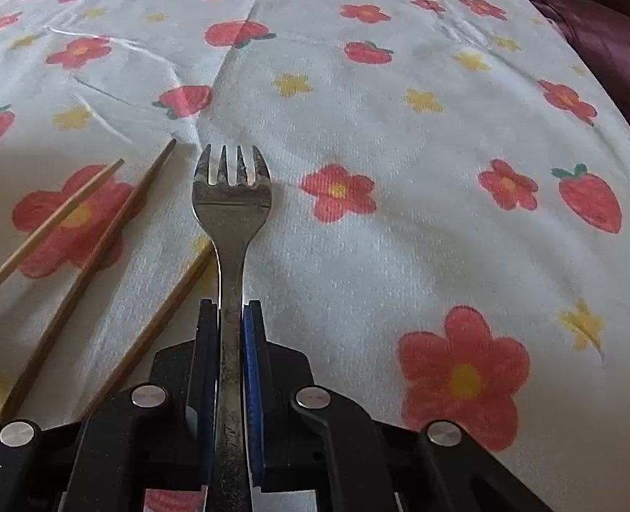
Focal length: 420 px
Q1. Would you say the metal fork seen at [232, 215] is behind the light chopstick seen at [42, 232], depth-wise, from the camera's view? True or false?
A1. False.

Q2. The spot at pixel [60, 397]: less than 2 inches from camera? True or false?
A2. False.

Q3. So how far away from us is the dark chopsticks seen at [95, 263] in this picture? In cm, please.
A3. 15.7 centimeters.

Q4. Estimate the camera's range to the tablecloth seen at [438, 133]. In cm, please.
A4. 22.5 centimeters.

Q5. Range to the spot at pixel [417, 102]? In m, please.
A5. 0.242 meters.

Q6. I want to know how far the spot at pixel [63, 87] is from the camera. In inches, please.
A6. 9.2 inches.

